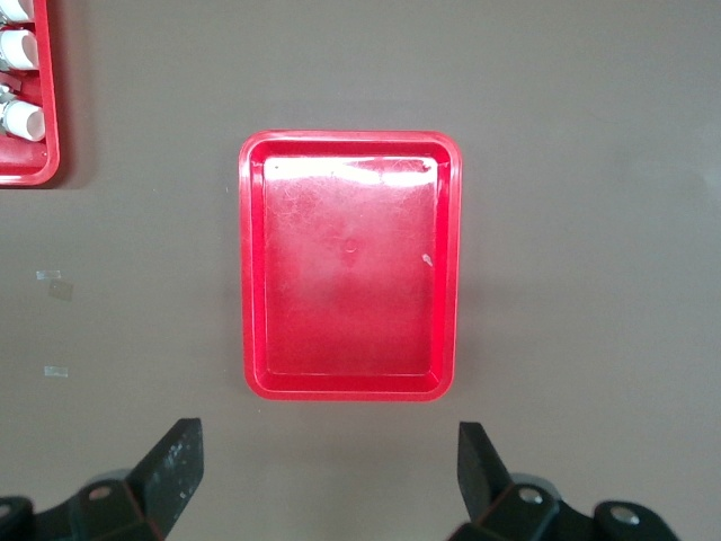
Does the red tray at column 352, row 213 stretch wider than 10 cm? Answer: yes
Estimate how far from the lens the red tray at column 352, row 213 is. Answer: Roughly 55.0 cm from the viewpoint.
